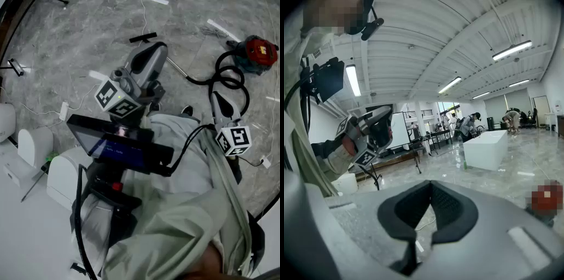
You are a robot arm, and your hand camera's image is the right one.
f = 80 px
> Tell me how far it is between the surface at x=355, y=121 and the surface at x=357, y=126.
1.7cm
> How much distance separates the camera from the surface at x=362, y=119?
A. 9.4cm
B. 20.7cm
B.
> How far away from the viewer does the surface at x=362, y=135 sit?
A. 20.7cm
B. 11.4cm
A.
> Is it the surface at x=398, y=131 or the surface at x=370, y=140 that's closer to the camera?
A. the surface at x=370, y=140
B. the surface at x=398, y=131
A.
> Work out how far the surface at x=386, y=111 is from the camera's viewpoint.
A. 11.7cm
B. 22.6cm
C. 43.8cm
B.
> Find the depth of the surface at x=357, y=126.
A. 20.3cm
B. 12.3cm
A.
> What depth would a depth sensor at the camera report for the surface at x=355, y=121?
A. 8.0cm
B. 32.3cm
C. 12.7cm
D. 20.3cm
D.
